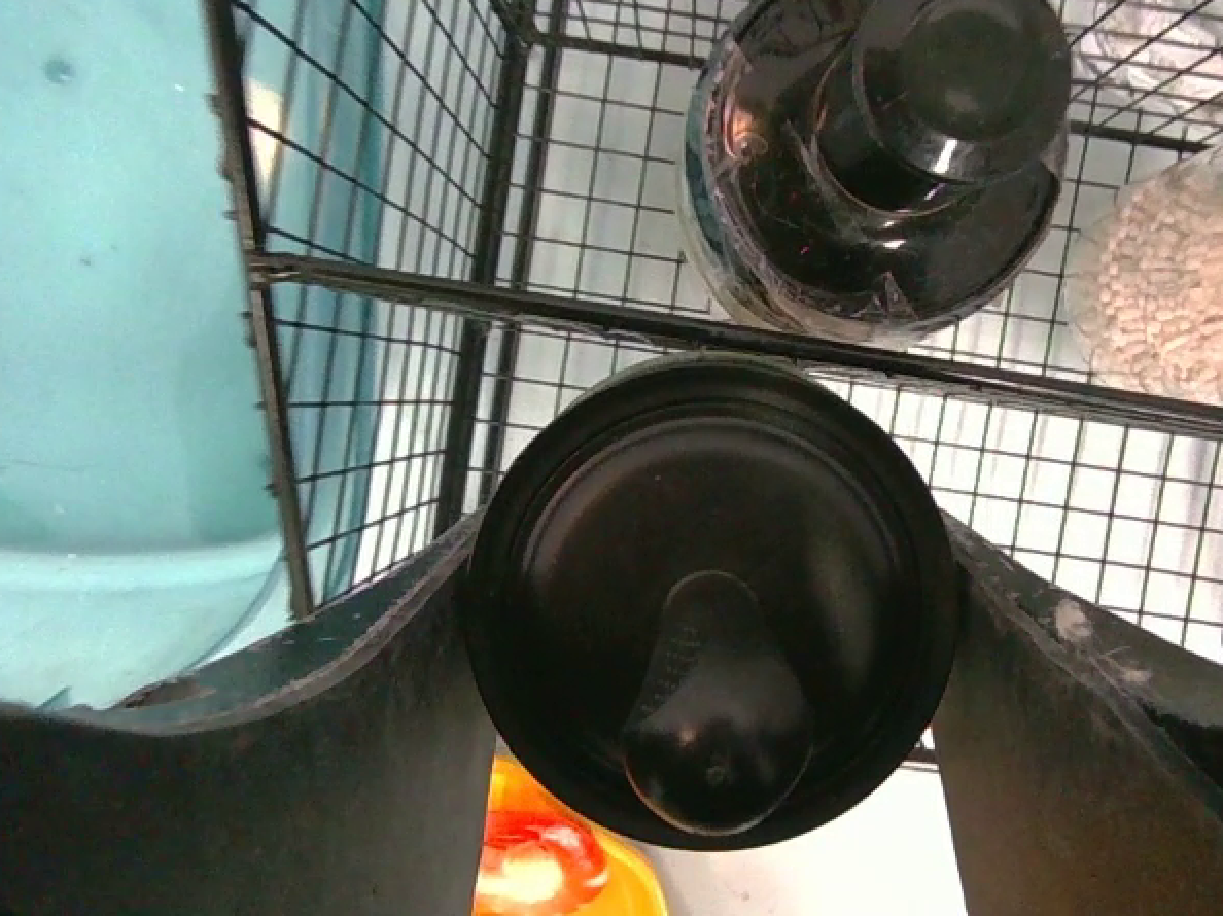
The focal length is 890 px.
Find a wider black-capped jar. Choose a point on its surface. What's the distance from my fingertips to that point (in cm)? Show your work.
Where the fingertips would meet: at (714, 527), depth: about 14.9 cm
Wider black-capped jar: at (876, 114), depth: about 9.9 cm
Ahead = object depth - fingertip depth = 9.9 - 14.9 = -5.0 cm
Right of the fingertips: about 1.8 cm
Down from the fingertips: about -5.2 cm
Distance = sqrt(ahead^2 + right^2 + down^2) = sqrt((-5.0)^2 + 1.8^2 + (-5.2)^2) = 7.4 cm
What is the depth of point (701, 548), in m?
0.109
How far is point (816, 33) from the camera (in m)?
0.123
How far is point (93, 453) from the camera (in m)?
0.277
